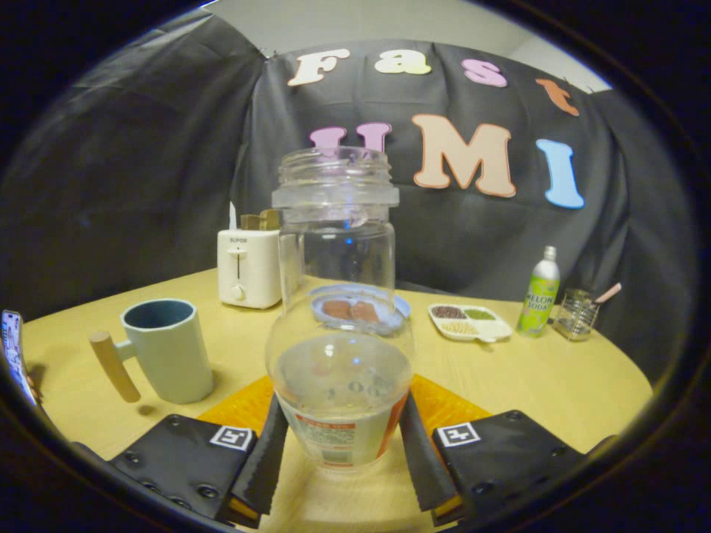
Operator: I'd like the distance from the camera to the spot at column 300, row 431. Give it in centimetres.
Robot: 8.5 cm
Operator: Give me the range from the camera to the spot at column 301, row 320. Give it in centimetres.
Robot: 8.2 cm
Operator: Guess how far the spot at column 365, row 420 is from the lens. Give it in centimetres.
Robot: 7.7 cm
